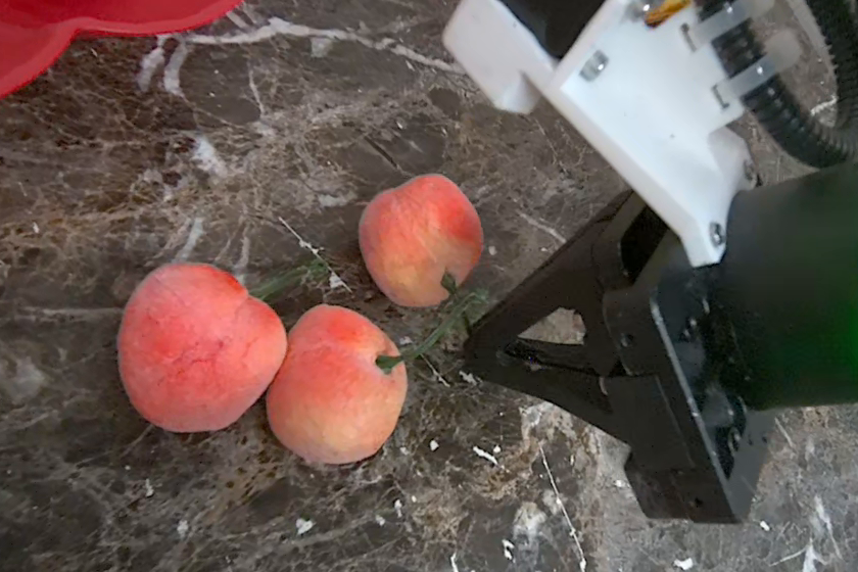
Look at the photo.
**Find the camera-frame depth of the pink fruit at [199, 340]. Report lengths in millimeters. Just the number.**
173

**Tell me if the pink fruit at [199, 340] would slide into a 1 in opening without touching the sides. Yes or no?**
no

